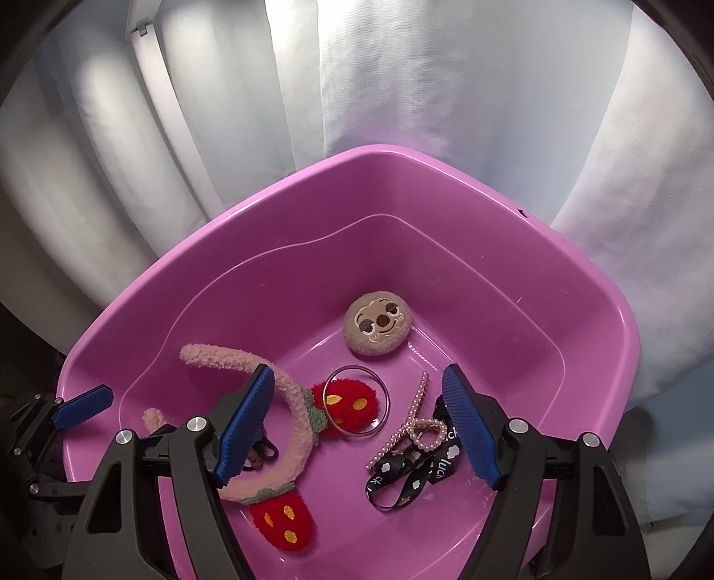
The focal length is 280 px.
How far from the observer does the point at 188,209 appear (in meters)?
0.34

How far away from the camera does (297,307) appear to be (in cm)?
26.5

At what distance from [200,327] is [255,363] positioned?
0.06 meters

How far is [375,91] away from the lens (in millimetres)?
153

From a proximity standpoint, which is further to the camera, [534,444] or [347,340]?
[347,340]

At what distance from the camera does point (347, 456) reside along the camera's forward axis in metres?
0.24

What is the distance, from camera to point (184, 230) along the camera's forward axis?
336 millimetres

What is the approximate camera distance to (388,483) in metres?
0.21

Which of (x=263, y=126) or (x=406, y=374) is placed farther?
(x=263, y=126)

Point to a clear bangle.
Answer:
(356, 403)

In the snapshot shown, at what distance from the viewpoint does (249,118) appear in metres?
0.29

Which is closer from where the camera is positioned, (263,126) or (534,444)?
(534,444)

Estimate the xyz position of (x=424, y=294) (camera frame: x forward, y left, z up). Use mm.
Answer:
(274, -67, 10)

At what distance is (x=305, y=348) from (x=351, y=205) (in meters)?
0.17

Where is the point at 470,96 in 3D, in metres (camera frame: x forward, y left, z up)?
(0.130, -0.073, 0.136)

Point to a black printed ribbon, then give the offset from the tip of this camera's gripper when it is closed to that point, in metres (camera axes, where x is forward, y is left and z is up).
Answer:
(413, 475), offset (0.090, -0.051, -0.125)

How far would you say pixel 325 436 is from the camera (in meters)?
0.26

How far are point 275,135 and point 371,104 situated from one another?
0.24 m

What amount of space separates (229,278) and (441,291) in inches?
7.28
